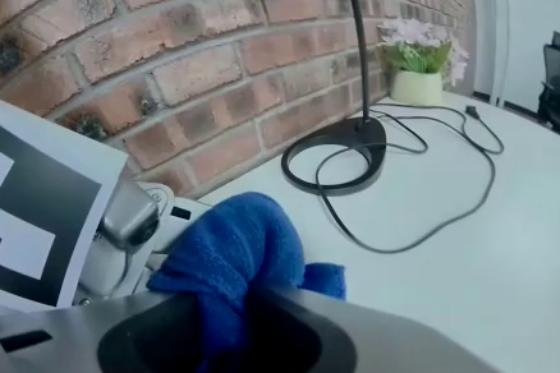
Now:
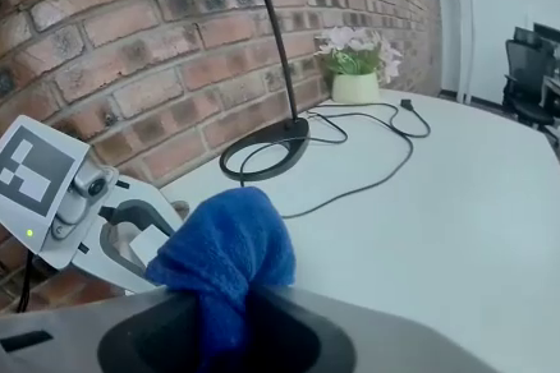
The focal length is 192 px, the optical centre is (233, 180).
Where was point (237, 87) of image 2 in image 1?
[301, 75]
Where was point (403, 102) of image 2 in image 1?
[468, 109]
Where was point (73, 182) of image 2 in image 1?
[102, 224]
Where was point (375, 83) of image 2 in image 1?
[439, 84]
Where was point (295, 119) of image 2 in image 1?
[366, 119]
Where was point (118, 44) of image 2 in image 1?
[161, 7]
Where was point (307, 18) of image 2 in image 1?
[371, 4]
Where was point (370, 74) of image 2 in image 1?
[435, 74]
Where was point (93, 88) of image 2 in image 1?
[127, 64]
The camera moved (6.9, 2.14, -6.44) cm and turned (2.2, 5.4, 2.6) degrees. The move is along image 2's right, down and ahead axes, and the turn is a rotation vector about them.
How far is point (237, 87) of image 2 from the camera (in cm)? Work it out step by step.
Match in image 1: (301, 75)
Lens distortion: too large to triangulate
Depth ≈ 36.4 cm
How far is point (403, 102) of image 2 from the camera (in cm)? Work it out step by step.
Match in image 1: (468, 109)
Lens distortion: too large to triangulate
Depth ≈ 35.7 cm
